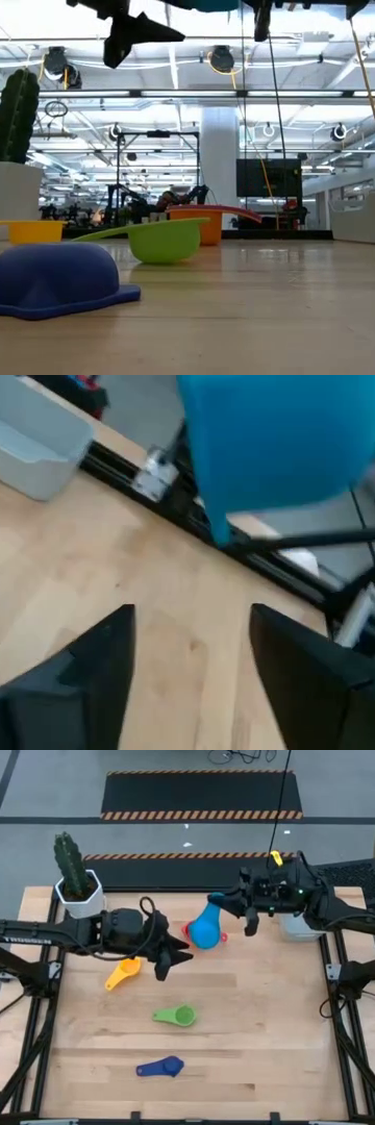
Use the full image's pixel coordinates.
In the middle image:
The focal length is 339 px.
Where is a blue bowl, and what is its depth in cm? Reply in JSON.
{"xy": [283, 437], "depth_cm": 13.2}
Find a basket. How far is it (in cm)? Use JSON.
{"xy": [4, 432], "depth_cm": 53.4}
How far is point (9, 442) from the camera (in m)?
0.53
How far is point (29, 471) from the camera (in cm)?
44.5
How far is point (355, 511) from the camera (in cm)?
373.9
